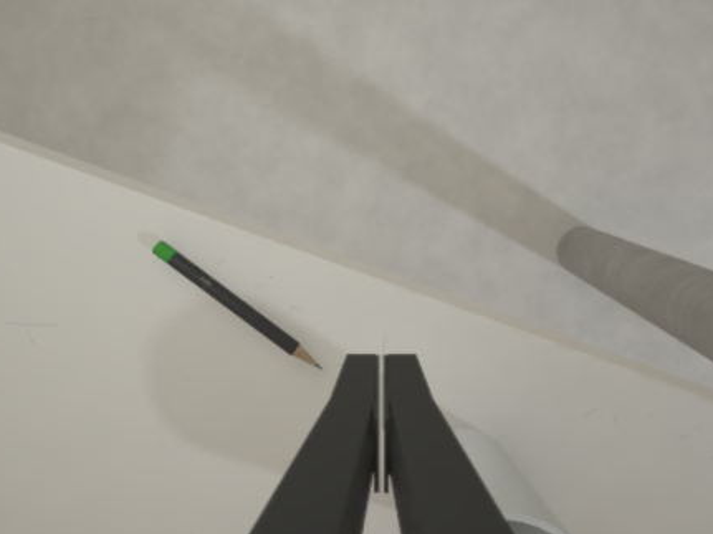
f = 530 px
> depth of the pen seen at <232, 301>
(in cm) A rough figure will do.
27 cm or so.
> Please tell me whether the spot at <306, 273> or the spot at <629, 233> is farther from the camera.
The more distant is the spot at <629, 233>.
> What's the range from the camera to the spot at <419, 151> in cm? A rough figure will do.
The camera is 94 cm from the spot at <419, 151>.
> Depth reading at the spot at <692, 81> in cm? A rough figure will do.
Roughly 90 cm.
> Where along the depth axis is the spot at <477, 275>, counting from the camera in cm? A rough figure will do.
Somewhere near 99 cm.
> Could you estimate how far the spot at <632, 341> is from the camera in cm? A rough figure will do.
It's roughly 100 cm from the lens.
> What distance is the spot at <330, 156> from the camera at in cm? A rough figure will do.
Somewhere near 95 cm.
